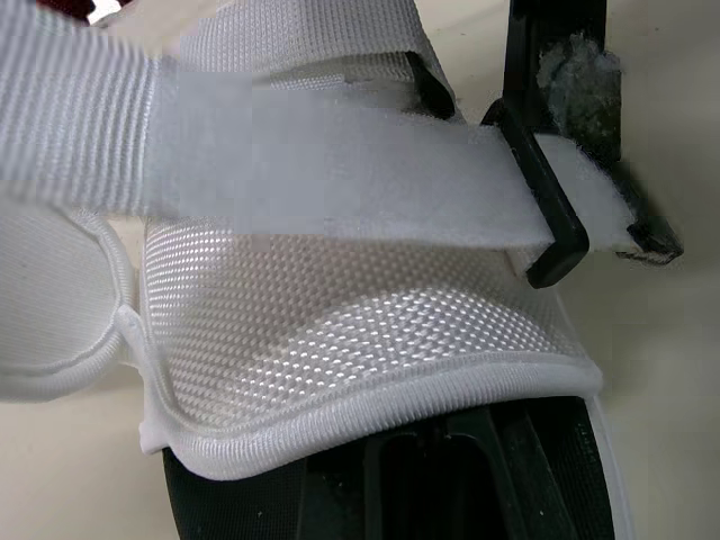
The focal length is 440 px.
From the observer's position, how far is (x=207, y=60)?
0.08m

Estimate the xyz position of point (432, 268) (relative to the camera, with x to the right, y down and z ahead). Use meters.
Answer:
(0.011, 0.000, 0.068)

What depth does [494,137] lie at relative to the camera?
0.08 m

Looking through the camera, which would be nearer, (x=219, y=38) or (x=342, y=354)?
(x=342, y=354)

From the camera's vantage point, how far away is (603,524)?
7.8 cm

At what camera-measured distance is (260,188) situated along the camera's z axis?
62mm

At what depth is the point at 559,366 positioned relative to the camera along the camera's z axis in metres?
0.07

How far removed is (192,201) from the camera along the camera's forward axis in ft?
0.20

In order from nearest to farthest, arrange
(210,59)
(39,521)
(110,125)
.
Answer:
(110,125) → (210,59) → (39,521)

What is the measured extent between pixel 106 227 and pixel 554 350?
0.365ft

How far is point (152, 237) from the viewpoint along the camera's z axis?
0.10 metres

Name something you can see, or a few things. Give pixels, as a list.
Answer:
- white strap [338, 185]

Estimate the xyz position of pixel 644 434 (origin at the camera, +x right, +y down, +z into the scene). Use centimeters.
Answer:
(5.8, 3.4, 8.9)

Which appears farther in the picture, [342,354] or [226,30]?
[226,30]

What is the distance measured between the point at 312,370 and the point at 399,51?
0.06 metres

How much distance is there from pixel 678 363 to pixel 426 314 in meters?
0.07

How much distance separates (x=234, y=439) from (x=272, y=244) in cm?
3.0

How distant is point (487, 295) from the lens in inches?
2.76
